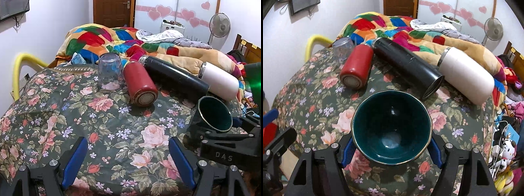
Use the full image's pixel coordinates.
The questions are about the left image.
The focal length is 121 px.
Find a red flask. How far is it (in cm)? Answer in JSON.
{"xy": [140, 84], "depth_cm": 24.5}
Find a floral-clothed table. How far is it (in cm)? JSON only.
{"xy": [69, 117], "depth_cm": 25.3}
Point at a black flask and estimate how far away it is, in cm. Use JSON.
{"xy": [175, 76], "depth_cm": 28.1}
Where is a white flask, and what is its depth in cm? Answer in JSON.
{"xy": [219, 80], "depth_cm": 26.9}
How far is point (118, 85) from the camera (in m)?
0.322
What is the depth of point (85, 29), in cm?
69.3
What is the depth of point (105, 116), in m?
0.260
